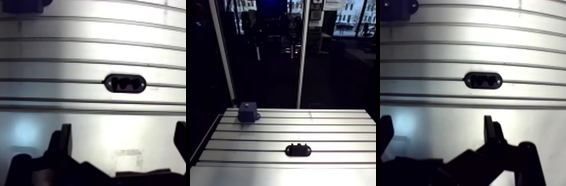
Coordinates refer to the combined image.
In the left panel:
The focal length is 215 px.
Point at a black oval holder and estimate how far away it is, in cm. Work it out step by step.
Position in the image: (125, 83)
Opposite edges: (102, 82), (146, 84)
Span in pixels = √((146 - 102)² + (84 - 82)²) = 44 px
Real span ≈ 10.8 cm
Distance from the camera = focal length · real span / span in pixels = 215 · 10.8 / 44 = 52.8 cm
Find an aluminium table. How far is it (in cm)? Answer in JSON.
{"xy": [73, 51], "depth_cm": 48.8}
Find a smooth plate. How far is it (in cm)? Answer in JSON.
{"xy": [91, 130], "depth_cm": 55.6}
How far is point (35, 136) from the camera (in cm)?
55.3
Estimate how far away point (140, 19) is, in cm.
46.5
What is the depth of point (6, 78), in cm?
50.6
